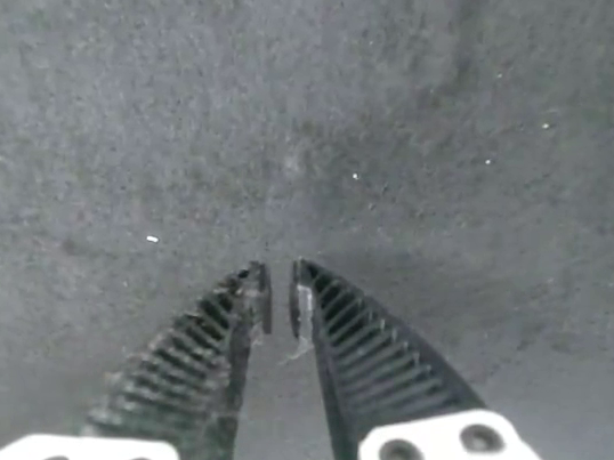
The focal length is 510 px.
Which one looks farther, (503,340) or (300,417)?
(300,417)

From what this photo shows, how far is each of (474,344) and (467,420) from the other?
7.6 centimetres

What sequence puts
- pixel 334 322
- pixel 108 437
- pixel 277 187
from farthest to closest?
pixel 277 187, pixel 334 322, pixel 108 437

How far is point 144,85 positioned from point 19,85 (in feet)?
0.096

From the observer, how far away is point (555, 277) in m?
0.138

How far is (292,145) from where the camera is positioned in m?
0.125

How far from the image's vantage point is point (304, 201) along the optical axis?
13.2 centimetres

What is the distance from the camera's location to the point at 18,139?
130 millimetres

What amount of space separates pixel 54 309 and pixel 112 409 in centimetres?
8.2

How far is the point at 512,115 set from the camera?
117mm

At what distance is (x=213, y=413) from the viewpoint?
0.087 metres

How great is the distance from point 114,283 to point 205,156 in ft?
0.161

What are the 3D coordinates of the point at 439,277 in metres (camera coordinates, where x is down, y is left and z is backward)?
(0.013, -0.037, -0.140)

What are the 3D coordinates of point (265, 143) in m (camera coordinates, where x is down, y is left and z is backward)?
(-0.021, 0.010, -0.125)

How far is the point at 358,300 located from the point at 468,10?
0.218 feet

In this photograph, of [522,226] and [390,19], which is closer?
[390,19]

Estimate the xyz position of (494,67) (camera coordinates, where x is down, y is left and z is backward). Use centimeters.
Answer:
(-3.6, -4.2, -11.2)

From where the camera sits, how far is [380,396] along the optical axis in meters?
0.088

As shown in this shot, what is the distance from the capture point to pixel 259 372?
163 mm

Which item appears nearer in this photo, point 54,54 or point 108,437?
point 108,437

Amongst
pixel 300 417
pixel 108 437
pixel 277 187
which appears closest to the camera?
pixel 108 437

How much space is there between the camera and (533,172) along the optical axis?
0.405 feet

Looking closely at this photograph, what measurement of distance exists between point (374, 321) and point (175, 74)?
0.233 ft
